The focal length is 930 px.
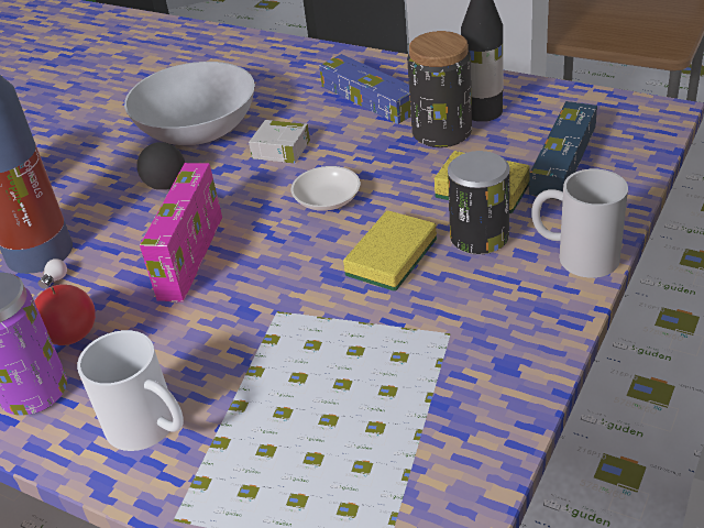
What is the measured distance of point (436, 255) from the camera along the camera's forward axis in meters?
1.160

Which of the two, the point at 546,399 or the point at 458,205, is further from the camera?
the point at 458,205

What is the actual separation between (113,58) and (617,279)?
1.003 m

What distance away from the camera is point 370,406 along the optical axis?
0.982m

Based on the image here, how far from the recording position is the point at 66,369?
107.2cm

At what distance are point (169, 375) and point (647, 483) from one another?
1.235m

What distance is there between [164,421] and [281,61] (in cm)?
81.6

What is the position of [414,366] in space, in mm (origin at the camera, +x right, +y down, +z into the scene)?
(68, 113, 1019)

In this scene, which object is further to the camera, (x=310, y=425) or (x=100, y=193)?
(x=100, y=193)

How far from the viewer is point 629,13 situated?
8.272ft

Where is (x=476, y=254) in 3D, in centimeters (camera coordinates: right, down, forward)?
(15.5, -1.2, 115.1)

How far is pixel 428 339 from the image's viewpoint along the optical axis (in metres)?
1.049

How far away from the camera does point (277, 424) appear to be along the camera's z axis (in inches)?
38.46

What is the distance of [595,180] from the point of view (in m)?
1.093

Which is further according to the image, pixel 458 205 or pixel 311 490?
pixel 458 205

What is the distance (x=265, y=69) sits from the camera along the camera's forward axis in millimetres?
1574

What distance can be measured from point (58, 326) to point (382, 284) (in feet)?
1.230
